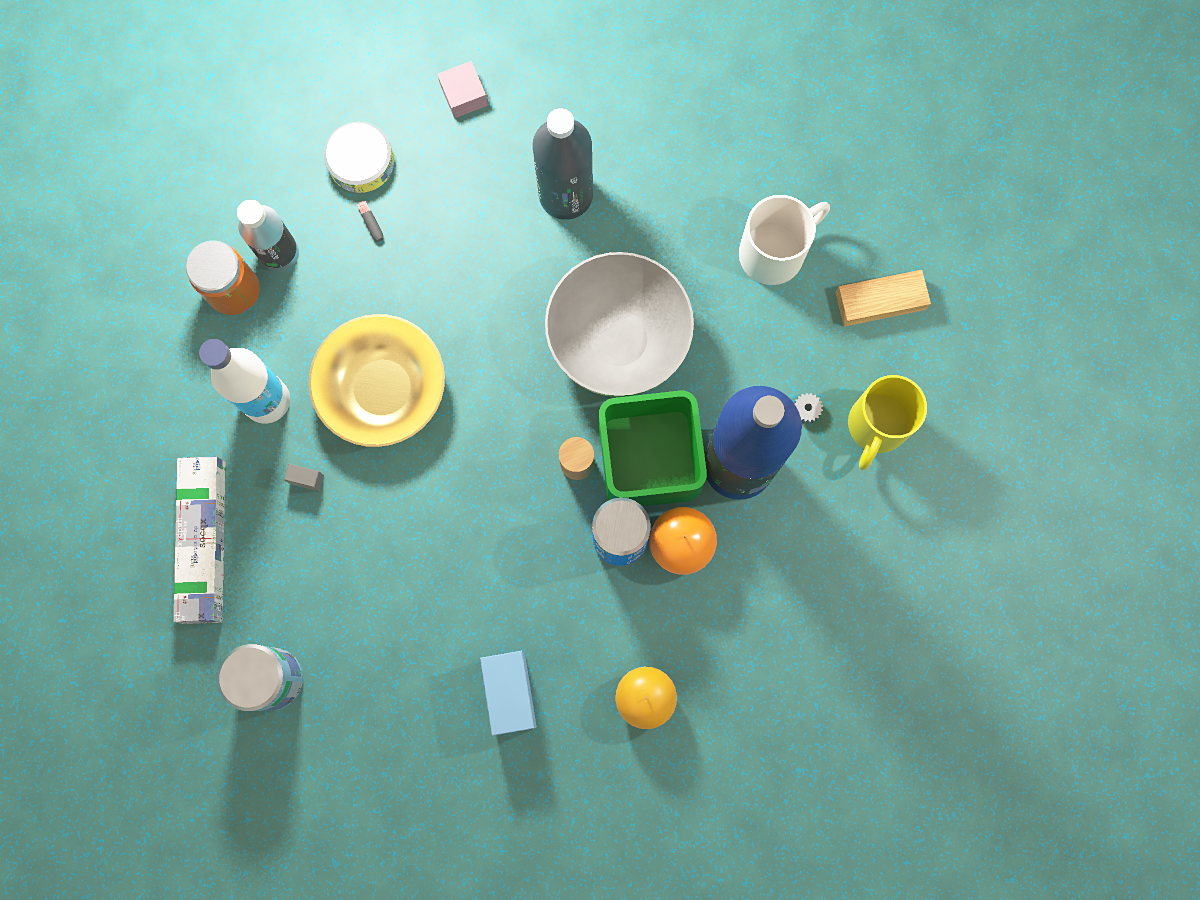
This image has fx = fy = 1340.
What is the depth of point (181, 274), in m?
1.704
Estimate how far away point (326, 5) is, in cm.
177.2
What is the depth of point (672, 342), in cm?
166.1
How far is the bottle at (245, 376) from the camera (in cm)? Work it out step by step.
Physical span ≈ 5.8 cm
Endpoints: (225, 397), (261, 361)
Span in pixels = √((261 - 225)² + (397 - 361)²) = 51 px
Distance = focal length × physical span / span in pixels = 1340 × 5.8 / 51 = 152.4 cm
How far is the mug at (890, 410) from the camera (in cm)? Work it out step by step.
Physical span ≈ 10.0 cm
Endpoints: (855, 441), (918, 386)
Span in pixels = √((918 - 855)² + (441 - 386)²) = 84 px
Distance = focal length × physical span / span in pixels = 1340 × 10.0 / 84 = 159.5 cm
